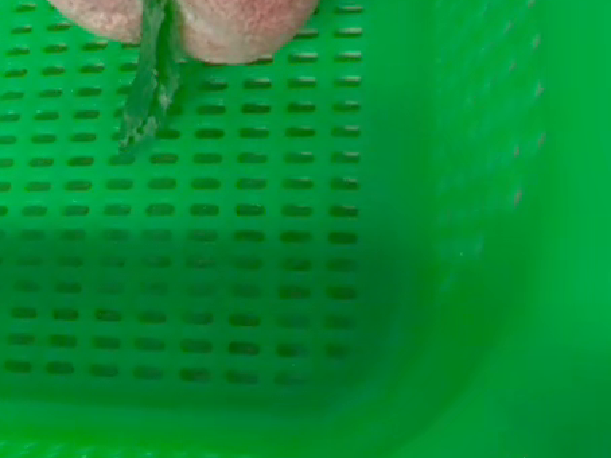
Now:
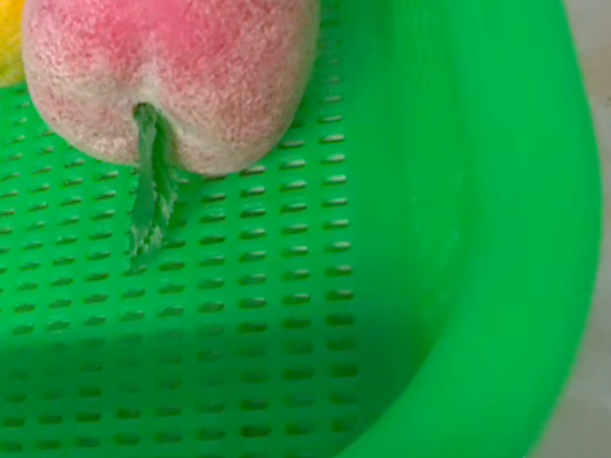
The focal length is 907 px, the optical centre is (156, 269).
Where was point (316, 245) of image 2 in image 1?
[324, 152]
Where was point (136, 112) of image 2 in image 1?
out of view
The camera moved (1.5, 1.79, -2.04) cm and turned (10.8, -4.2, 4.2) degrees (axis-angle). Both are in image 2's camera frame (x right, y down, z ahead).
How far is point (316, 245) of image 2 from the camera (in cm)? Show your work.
Match in image 1: (324, 152)
Lens distortion: small, but non-square pixels can throw off triangulation
Estimated depth: about 25.1 cm
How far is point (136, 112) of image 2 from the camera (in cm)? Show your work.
Match in image 1: out of view, so can't triangulate
Estimated depth: about 24.2 cm
